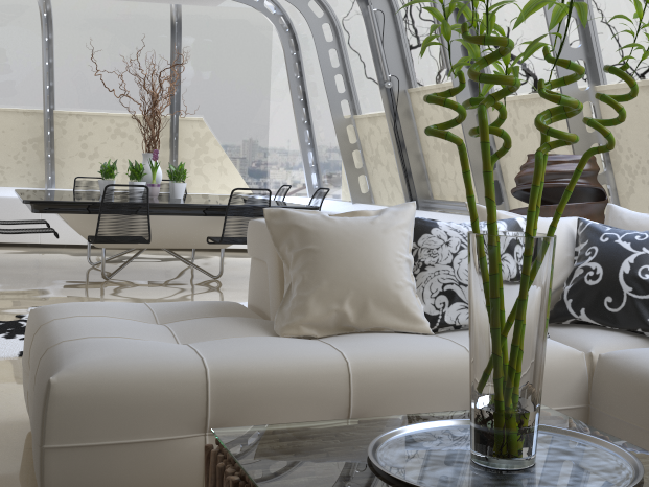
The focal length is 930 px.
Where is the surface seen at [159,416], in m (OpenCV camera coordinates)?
(-0.48, 0.50, 2.80)

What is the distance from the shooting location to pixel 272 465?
2.06m

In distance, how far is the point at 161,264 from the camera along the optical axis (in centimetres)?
1025

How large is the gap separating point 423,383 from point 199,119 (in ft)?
30.9

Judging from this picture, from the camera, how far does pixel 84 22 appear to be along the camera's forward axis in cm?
1158

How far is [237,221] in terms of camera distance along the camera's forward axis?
778 centimetres

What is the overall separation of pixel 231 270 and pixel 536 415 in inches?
315

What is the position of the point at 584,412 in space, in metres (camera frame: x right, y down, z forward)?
(0.93, 0.61, 3.31)

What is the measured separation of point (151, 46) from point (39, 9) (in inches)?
54.4

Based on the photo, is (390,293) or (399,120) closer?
(390,293)

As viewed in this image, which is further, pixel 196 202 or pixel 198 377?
pixel 196 202

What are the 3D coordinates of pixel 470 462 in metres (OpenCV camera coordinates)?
(0.33, 0.49, 2.11)

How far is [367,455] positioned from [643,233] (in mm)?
2009

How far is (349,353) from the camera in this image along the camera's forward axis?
308cm

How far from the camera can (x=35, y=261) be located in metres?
10.2

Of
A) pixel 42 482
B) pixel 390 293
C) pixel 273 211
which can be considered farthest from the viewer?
pixel 273 211

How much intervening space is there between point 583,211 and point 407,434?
3.25m

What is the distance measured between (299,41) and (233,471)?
10084mm

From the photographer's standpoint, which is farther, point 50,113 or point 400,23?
point 50,113

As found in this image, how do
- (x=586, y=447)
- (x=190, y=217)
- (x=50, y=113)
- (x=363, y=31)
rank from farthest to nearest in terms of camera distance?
1. (x=50, y=113)
2. (x=363, y=31)
3. (x=190, y=217)
4. (x=586, y=447)

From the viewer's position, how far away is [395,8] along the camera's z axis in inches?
348

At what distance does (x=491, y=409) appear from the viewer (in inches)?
80.8

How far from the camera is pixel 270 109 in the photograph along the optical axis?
39.9ft
